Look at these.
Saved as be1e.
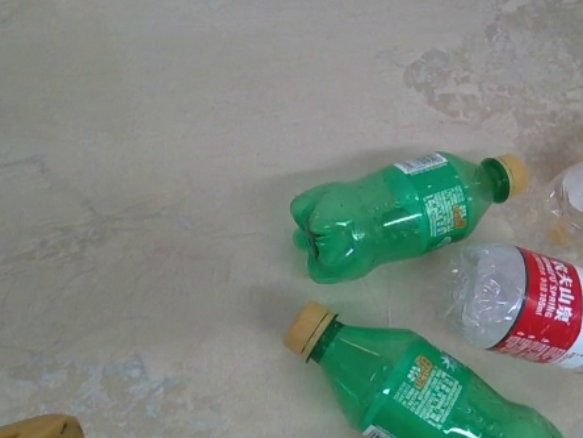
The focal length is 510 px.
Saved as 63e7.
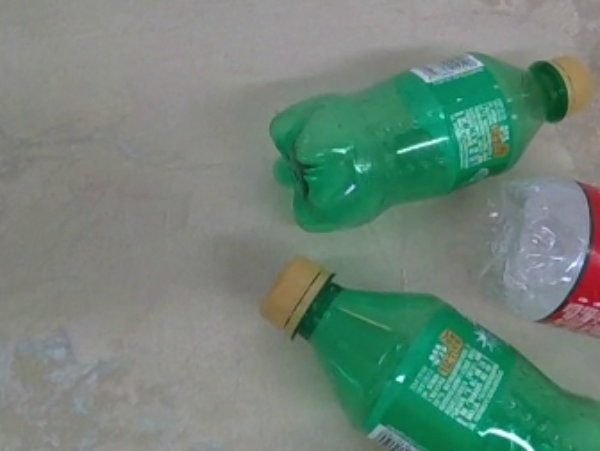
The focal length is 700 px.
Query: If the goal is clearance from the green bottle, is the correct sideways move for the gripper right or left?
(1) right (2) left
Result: (2)
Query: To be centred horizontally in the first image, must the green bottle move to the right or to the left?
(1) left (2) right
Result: (1)
